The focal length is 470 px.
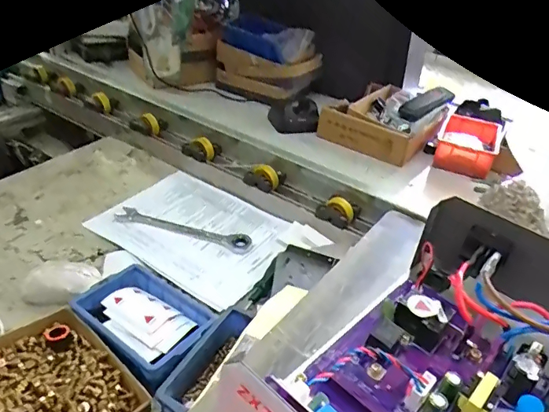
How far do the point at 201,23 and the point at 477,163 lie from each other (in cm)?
76.1

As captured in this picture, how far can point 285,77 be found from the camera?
3.092 ft

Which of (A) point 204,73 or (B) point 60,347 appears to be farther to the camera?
(A) point 204,73

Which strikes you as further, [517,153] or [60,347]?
[517,153]

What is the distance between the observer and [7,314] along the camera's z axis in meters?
0.58

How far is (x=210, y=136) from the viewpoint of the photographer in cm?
86.6

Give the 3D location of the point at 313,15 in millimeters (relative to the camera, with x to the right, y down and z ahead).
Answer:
(94, -463, 1129)

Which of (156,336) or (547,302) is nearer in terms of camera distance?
(547,302)

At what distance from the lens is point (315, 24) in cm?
114.1

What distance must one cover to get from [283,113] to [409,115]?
24.2 cm

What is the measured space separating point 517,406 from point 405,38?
2.620 feet

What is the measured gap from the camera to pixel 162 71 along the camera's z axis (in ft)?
3.34

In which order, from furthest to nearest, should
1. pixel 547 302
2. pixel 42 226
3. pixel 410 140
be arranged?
pixel 410 140
pixel 42 226
pixel 547 302

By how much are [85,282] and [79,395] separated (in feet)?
0.53

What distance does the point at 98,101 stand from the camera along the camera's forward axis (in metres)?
1.07

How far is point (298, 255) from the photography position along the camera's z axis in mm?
650

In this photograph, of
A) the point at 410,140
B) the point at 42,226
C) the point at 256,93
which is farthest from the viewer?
the point at 256,93

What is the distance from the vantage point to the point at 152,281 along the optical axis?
58.2 centimetres

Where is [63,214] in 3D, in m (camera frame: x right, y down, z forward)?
(-0.342, 0.013, 0.755)

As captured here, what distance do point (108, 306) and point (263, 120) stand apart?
2.095ft

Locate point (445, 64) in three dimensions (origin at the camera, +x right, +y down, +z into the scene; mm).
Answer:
(572, -472, 1558)

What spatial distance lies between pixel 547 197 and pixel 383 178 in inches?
9.39

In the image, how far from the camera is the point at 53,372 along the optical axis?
468 mm
